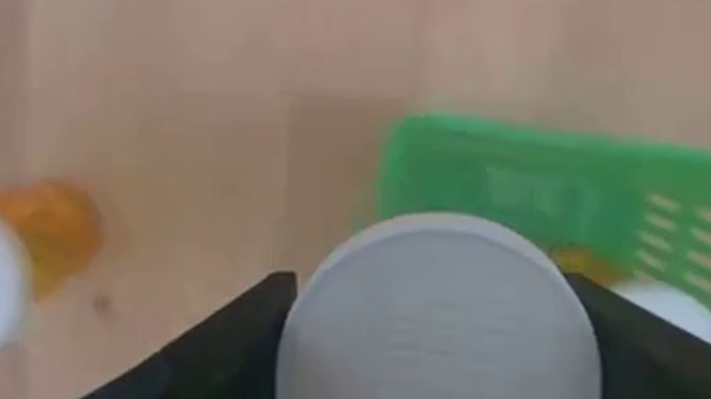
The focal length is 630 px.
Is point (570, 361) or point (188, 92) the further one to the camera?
point (188, 92)

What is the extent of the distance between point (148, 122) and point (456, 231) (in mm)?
170

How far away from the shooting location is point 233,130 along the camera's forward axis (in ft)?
0.74

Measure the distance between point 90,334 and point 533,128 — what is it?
0.599 ft

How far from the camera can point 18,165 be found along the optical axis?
229mm

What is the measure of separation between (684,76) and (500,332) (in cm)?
18.3

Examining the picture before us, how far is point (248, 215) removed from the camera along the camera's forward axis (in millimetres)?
233

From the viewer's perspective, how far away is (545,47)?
22.2 centimetres

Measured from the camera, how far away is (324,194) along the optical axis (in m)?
0.23

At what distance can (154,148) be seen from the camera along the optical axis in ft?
0.75

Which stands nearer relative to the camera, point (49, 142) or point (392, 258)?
point (392, 258)

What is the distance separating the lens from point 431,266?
85 millimetres

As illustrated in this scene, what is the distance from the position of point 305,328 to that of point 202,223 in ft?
0.51

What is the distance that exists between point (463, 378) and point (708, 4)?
0.20 meters

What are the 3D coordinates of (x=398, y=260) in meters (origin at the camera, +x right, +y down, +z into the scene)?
(0.006, 0.008, 0.085)

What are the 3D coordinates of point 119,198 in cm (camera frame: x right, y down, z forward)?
(-8.6, 0.0, 23.1)

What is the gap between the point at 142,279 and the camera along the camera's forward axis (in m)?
0.24

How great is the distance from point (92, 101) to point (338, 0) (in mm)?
95

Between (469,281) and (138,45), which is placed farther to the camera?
(138,45)

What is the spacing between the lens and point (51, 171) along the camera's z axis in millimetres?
230

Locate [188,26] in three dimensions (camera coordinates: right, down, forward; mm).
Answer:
(-58, -61, 221)
